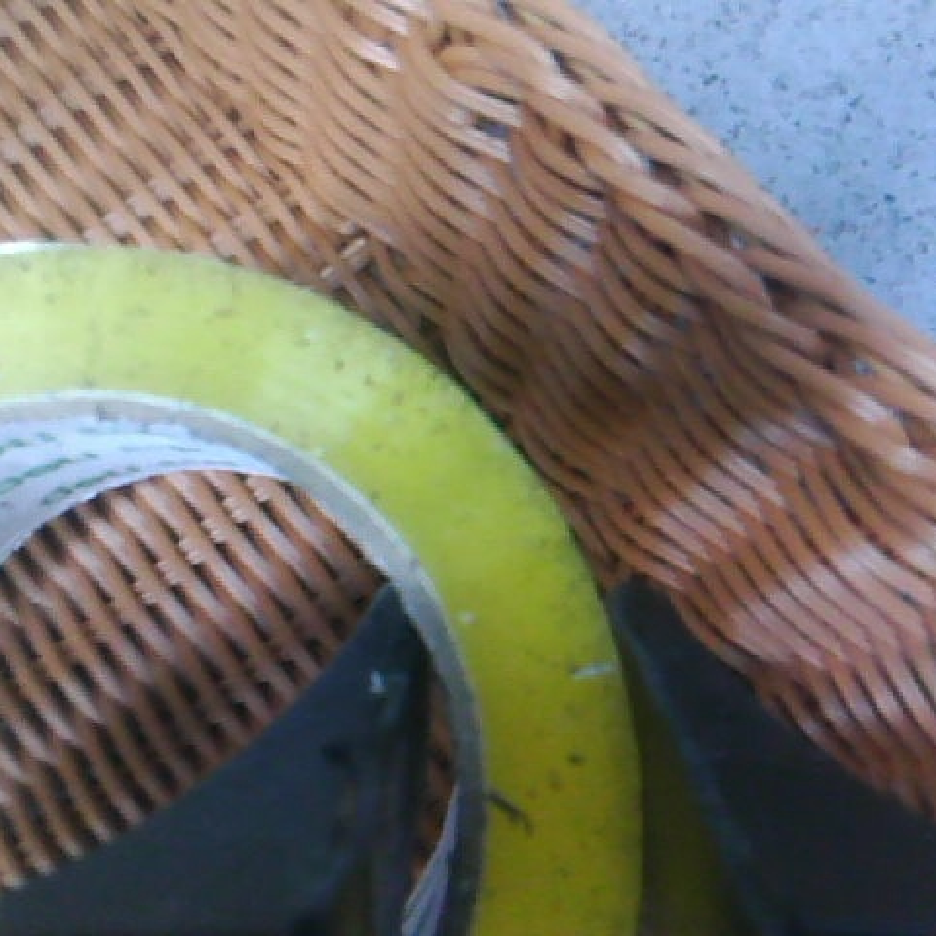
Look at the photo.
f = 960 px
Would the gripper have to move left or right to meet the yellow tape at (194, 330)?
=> left
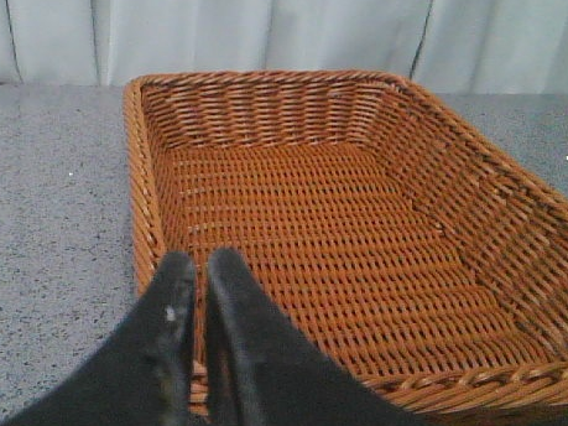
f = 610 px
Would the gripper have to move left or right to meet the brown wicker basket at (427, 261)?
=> right
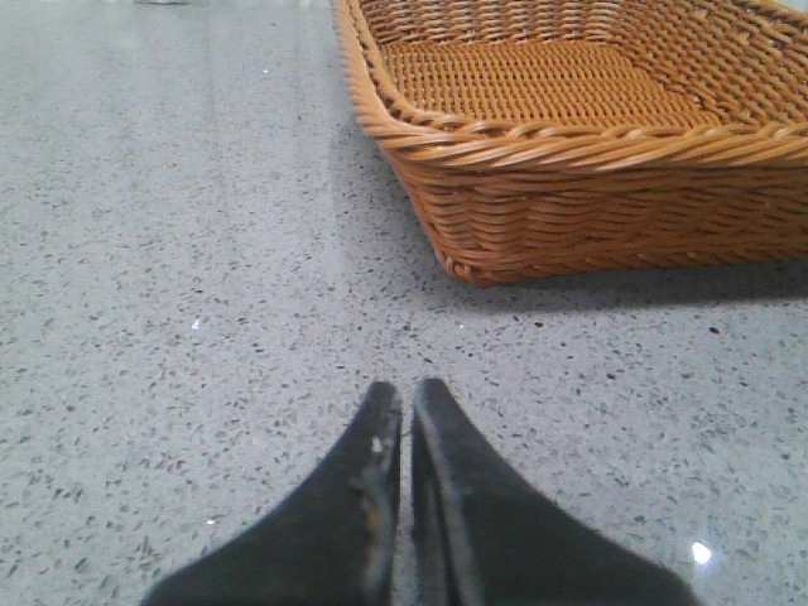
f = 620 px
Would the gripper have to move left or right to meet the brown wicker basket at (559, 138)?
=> right
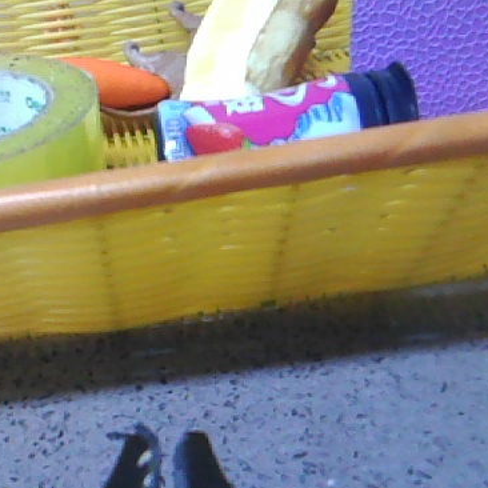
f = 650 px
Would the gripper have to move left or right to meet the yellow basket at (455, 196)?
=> right
